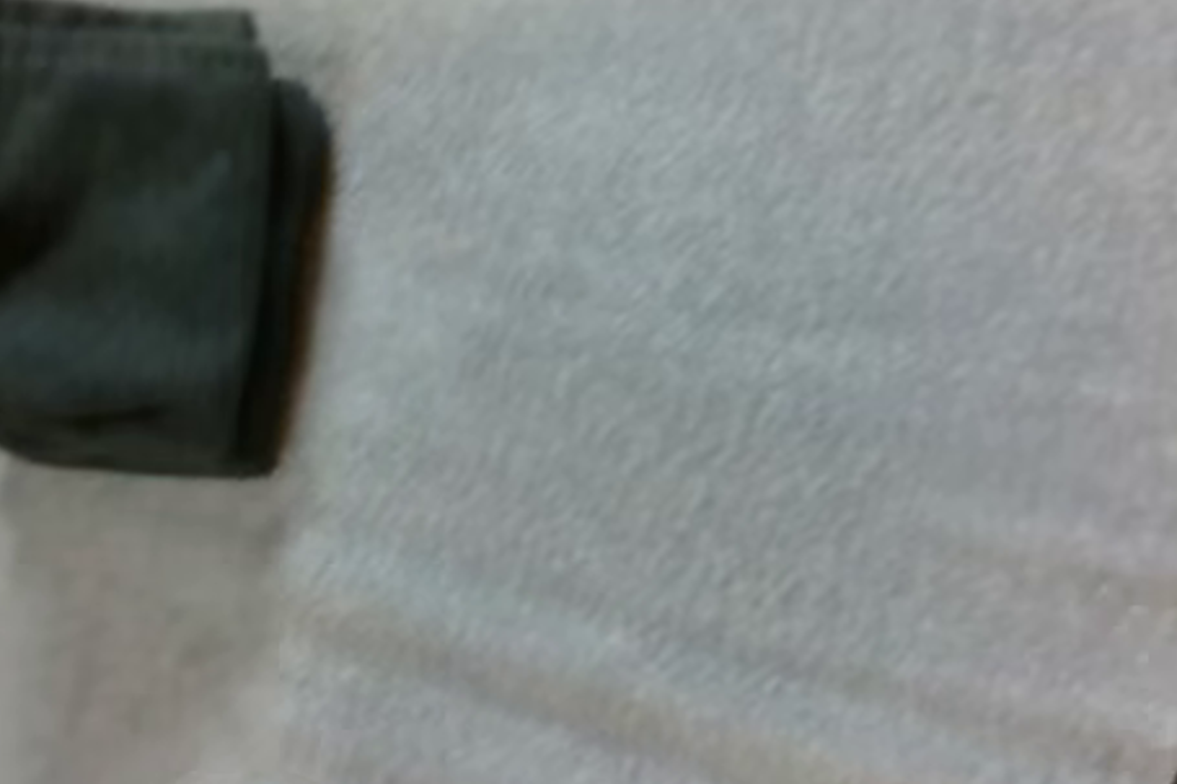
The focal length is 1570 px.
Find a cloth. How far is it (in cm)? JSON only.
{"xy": [89, 335], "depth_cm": 54.3}
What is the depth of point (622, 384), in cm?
48.6
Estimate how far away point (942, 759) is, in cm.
40.1
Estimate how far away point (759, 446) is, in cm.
45.4
